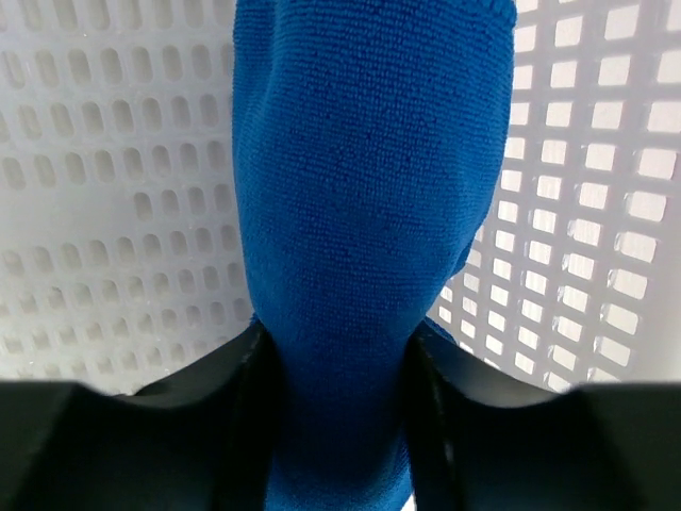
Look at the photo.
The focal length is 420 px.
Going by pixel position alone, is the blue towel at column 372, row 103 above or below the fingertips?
Above.

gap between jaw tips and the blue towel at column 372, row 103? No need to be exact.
8 centimetres.

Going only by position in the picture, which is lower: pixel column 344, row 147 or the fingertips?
The fingertips.

